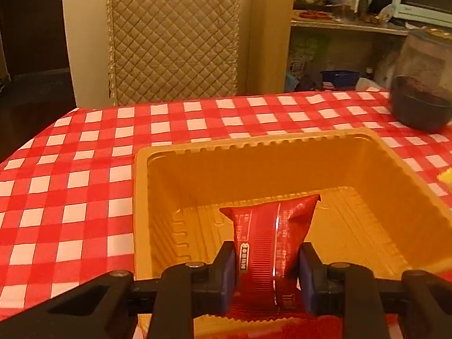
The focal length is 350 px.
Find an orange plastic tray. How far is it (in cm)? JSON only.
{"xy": [379, 218], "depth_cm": 37.3}
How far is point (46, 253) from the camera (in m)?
0.289
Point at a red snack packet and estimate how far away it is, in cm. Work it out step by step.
Position in the image: (271, 233)
Edge pixels: (269, 202), (277, 316)
Apparent span = √((277 − 269)² + (316 − 202)²) = 114 px
Actual span ≈ 5.1 cm
Depth = focal length × actual span ÷ apparent span = 350 × 5.1 ÷ 114 = 15.7 cm
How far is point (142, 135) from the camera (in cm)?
47.9
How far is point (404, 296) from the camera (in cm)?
8.7
